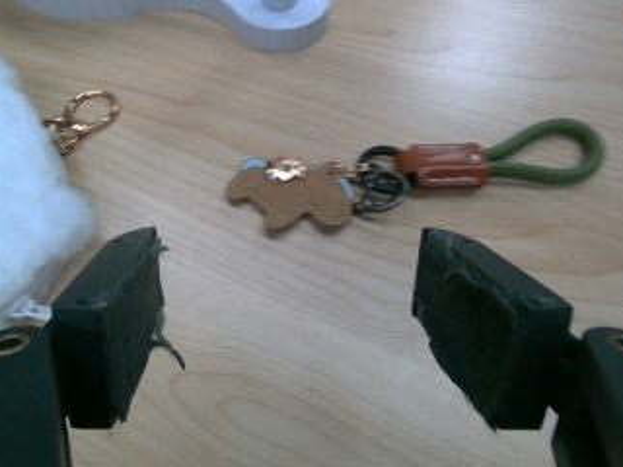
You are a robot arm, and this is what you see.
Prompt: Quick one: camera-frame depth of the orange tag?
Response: The orange tag lies at roughly 7.6 inches from the camera.

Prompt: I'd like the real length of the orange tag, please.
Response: Lengthwise, the orange tag comes in at around 1.6 inches.

